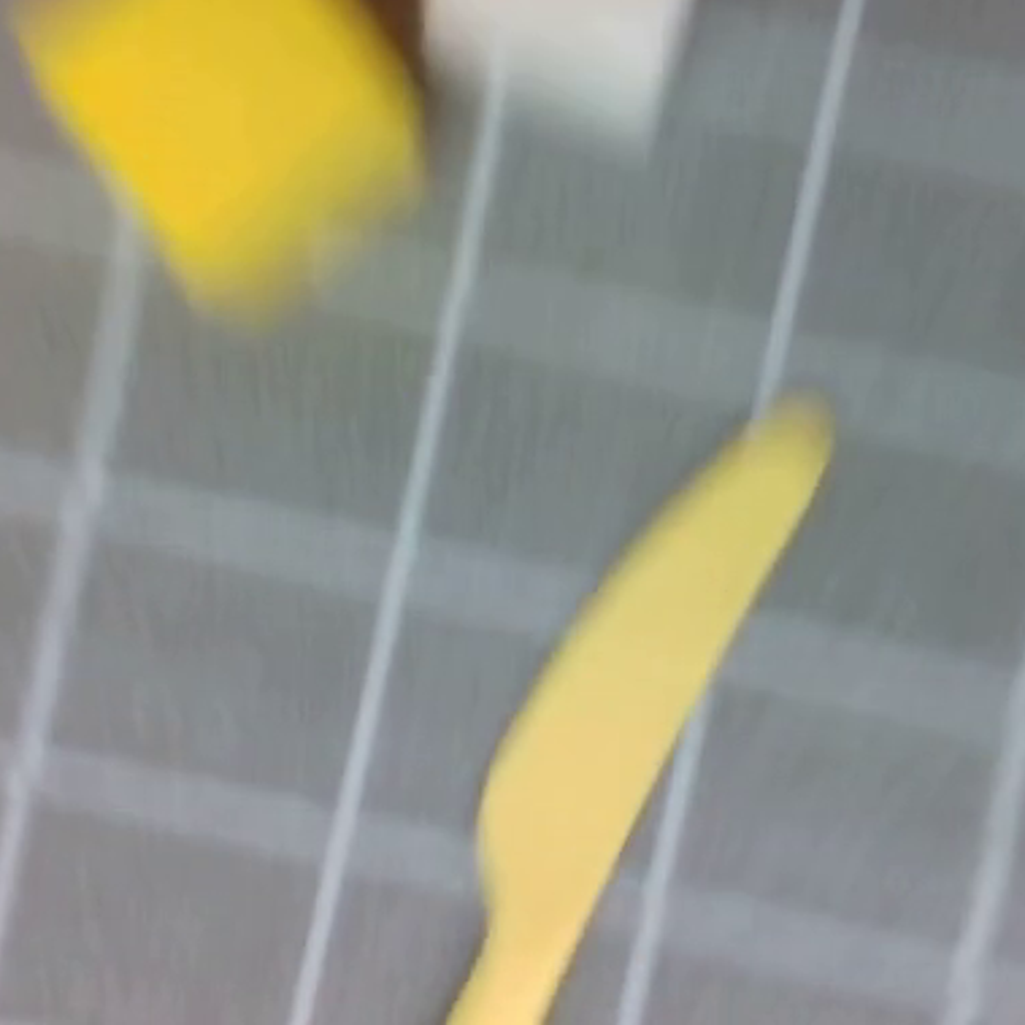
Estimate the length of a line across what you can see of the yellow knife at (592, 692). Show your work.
Physical span ≈ 2.3 cm
Opposite edges: (546, 668), (674, 734)
Apparent span = √((674 − 546)² + (734 − 668)²) = 144 px
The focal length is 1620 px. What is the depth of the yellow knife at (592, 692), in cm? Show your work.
Distance from the camera = focal length × physical span / apparent span = 1620 × 2.3 / 144 = 25.9 cm
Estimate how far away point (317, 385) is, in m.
0.255
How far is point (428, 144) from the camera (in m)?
0.259
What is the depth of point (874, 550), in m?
0.269
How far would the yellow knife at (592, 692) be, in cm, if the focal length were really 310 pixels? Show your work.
Distance from the camera = focal length × physical span / apparent span = 310 × 2.3 / 144 = 5.0 cm
